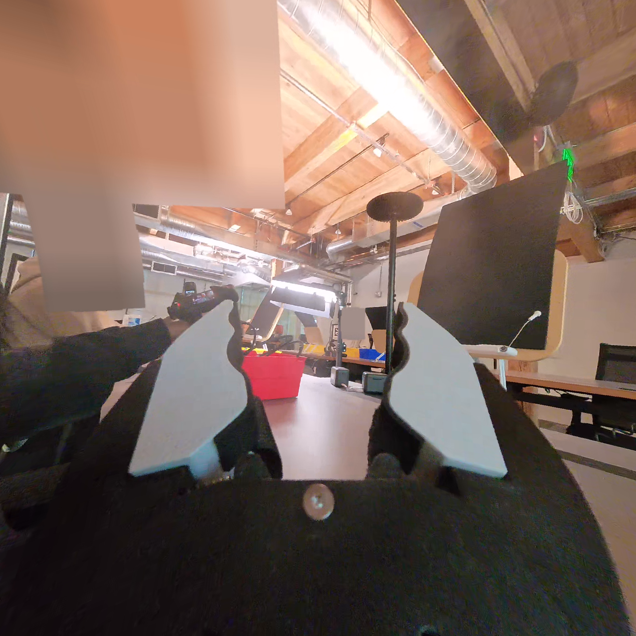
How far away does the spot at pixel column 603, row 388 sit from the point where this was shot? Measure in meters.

1.242 m

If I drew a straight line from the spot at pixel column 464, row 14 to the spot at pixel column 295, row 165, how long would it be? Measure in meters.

2.317 m

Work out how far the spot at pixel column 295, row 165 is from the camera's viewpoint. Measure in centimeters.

357.4 cm

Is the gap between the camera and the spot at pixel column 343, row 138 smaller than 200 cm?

no

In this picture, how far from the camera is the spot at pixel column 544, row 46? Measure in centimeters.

223.7 cm

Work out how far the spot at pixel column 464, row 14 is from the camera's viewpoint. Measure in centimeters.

158.8 cm

